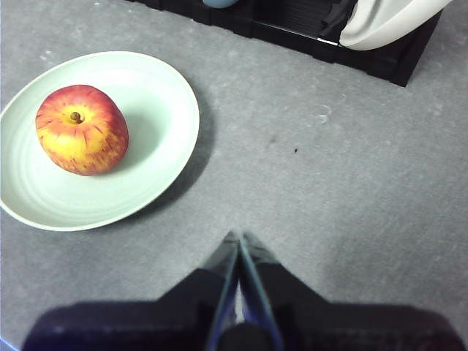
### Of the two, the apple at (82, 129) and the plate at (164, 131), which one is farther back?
plate

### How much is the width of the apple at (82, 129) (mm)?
64

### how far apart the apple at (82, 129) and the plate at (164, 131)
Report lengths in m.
0.086

